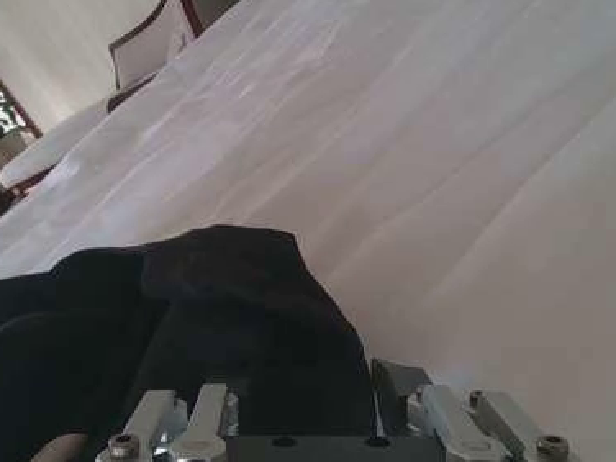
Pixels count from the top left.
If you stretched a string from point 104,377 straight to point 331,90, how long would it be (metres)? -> 0.348 metres
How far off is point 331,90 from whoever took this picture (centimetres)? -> 54.2 centimetres
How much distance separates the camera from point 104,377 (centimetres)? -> 26.2 centimetres
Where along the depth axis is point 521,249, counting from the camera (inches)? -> 10.0 inches
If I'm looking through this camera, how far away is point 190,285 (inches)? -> 9.3 inches
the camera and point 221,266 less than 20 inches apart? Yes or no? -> Yes
